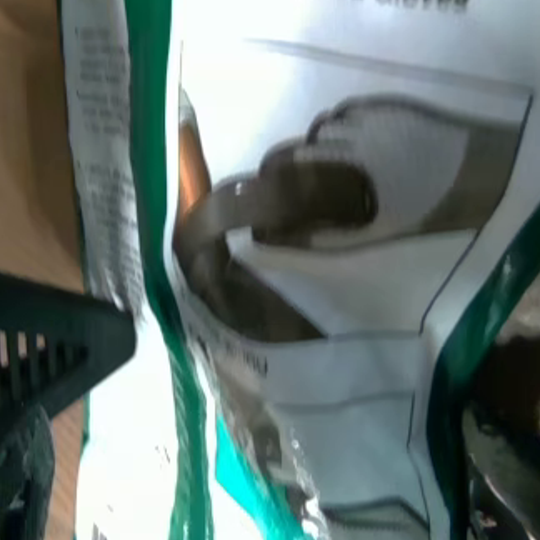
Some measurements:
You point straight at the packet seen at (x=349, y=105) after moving 2 cm right and 6 cm up.
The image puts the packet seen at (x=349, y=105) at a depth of 9 cm.
